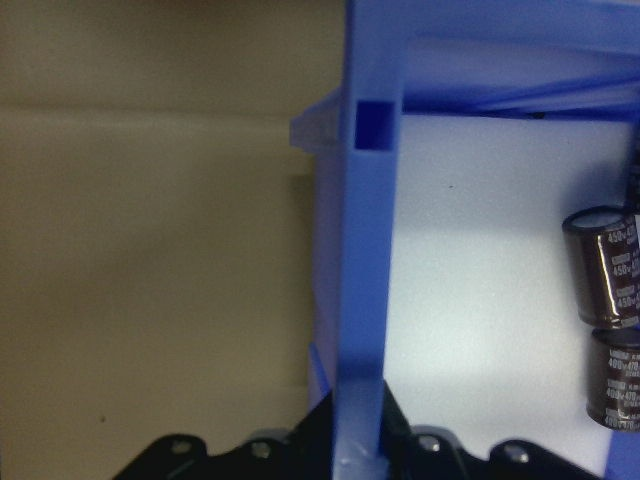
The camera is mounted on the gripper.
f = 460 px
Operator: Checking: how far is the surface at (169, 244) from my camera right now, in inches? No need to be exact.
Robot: 11in
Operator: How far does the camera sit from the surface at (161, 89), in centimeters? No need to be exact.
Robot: 27cm
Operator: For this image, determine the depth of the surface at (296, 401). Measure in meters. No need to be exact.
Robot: 0.30m
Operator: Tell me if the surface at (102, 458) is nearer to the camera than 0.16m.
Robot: no
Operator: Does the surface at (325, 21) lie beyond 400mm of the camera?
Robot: no
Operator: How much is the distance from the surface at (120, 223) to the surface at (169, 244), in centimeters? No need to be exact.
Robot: 3cm
